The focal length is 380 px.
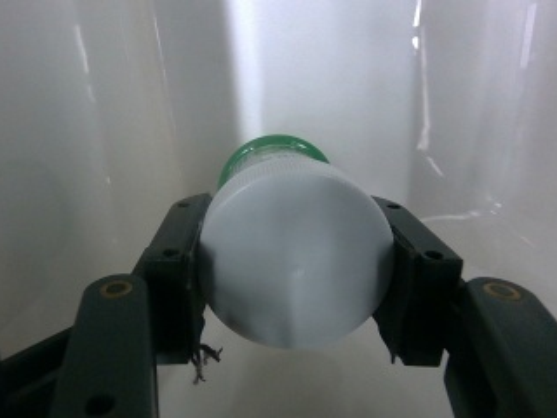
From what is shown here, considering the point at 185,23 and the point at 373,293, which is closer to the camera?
the point at 373,293

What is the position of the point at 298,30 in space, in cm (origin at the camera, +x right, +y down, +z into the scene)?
(0.8, -7.3, 15.6)

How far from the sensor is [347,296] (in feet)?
0.270

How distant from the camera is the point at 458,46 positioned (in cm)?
16.3

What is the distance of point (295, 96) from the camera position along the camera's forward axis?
166mm

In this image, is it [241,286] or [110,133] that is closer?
[241,286]

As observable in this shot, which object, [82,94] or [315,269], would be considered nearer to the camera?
[315,269]

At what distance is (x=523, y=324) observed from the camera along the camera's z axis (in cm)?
6.5

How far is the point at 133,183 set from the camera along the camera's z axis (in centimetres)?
17.4

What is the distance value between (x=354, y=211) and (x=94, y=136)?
13.6cm

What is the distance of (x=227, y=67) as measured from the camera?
0.159m

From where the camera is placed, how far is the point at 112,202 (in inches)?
6.99

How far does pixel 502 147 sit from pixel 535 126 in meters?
0.016

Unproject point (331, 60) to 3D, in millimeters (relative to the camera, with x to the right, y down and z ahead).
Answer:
(22, -63, 161)

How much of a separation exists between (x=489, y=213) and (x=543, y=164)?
0.031m

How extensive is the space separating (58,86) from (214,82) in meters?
0.068

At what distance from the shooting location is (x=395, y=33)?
159 mm

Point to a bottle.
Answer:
[295,262]
